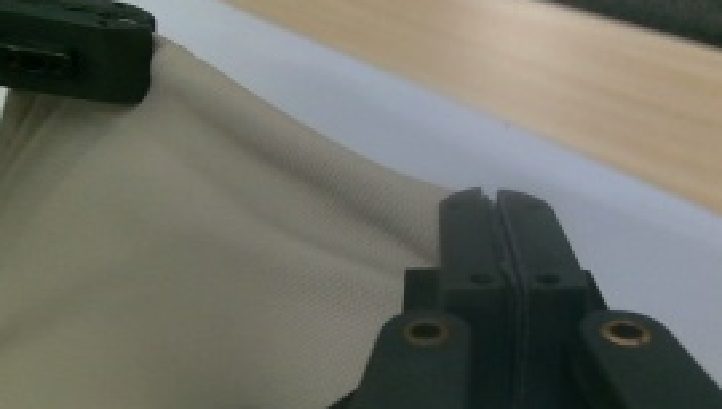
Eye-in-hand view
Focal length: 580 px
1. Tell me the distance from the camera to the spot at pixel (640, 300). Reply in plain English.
It's roughly 6.9 inches from the lens.
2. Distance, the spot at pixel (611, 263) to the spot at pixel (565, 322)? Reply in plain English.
Estimated: 4.9 inches.
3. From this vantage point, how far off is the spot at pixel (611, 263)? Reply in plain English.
Approximately 7.3 inches.
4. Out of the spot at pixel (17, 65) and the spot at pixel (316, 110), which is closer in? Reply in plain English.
The spot at pixel (17, 65) is in front.
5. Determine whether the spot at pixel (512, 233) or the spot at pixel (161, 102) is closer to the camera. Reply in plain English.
The spot at pixel (512, 233), I think.
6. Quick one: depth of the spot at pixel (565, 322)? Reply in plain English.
3.0 inches from the camera.
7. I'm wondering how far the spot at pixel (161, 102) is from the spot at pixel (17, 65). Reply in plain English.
Looks like 1.4 inches.
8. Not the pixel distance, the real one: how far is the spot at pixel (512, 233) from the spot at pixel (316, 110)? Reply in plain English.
approx 7.8 inches
